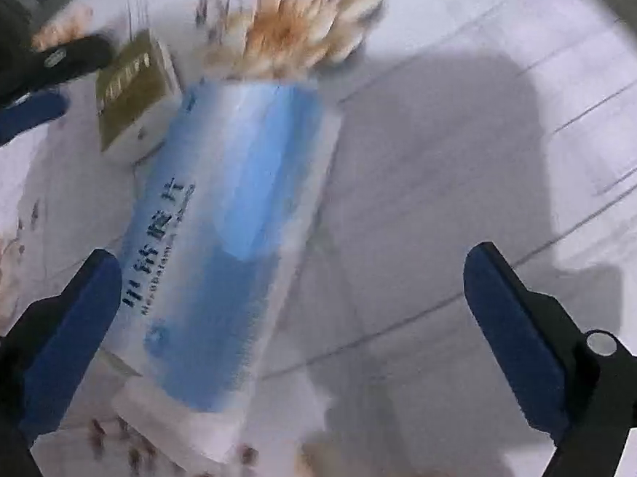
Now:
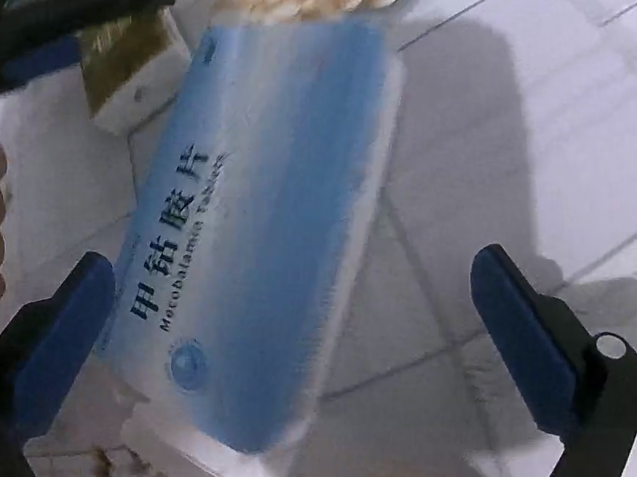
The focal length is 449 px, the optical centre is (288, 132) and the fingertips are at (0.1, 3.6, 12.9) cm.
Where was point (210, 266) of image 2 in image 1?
[178, 269]
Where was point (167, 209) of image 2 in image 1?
[153, 224]
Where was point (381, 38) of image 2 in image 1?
[317, 96]
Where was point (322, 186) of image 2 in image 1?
[261, 213]
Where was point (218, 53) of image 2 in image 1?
[197, 104]
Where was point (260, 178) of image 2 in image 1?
[217, 204]
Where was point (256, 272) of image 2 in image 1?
[209, 273]
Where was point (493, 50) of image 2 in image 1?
[419, 99]
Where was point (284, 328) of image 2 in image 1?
[230, 322]
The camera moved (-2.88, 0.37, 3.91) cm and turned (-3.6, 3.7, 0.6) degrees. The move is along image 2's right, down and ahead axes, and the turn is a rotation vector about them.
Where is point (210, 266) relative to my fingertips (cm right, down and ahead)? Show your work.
Same point in image 1: (178, 269)
Lens distortion: small
Corrected for the turn = (178, 269) rotated by (3.6, -3.7, -0.6) degrees = (150, 242)
Disparity in x = 150 - 210 = -60 px
Pixels from centre = 150 - 288 = -138 px
Depth = (focal length * move right - pixels from centre * move ahead) / disparity = (449 * (-2.88) - (-138) * 3.91) / (-60) = (-1293.12 - (-539.58)) / (-60) = -753.54 / (-60) = 12.6 cm
Right of the camera ~ -2.3 cm
Down from the camera ~ 3.9 cm
From the fingertips = (right, down, depth) - fingertips = (-2.3, 3.9, 12.6) - (0.1, 3.6, 12.9) = (-2.4, 0.3, -0.3) cm
Between the fingers? maybe
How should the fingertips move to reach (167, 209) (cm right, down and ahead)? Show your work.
Same point in image 1: (153, 224)
Lens distortion: too large to triangulate
Estimated depth ~ 13.5 cm
Right of the camera = (x - centre x) * depth / focal length = (167 - 288) * 13.5 / 449 = -3.6 cm
Down from the camera = (y - centre y) * depth / focal length = (209 - 132) * 13.5 / 449 = 2.3 cm
From the fingertips = (right, down, depth) - fingertips = (-3.6, 2.3, 13.5) - (0.1, 3.6, 12.9) = (-3.7, -1.3, 0.6) cm
Between the fingers? maybe
